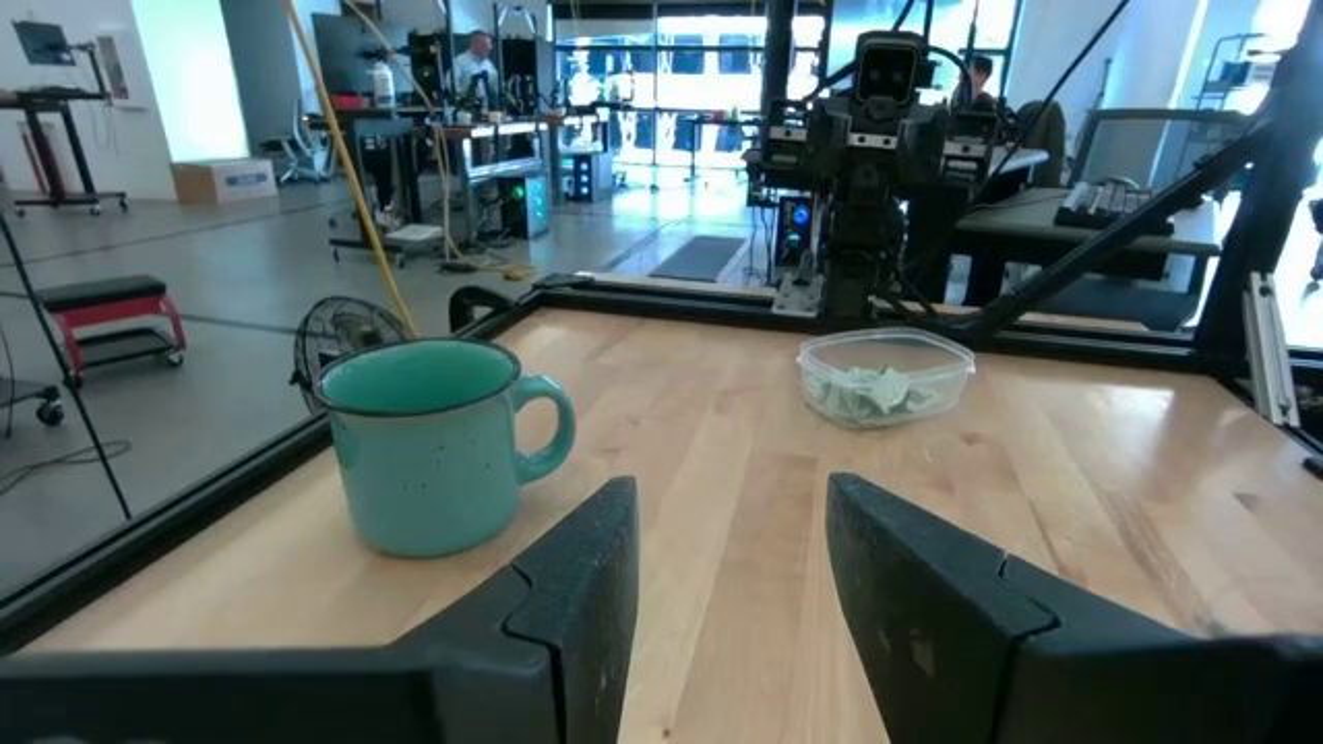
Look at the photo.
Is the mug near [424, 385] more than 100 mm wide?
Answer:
yes
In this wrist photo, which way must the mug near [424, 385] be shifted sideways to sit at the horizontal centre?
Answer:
right
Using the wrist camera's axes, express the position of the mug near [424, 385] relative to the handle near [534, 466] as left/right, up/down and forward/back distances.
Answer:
left 69 mm; up 51 mm; back 2 mm
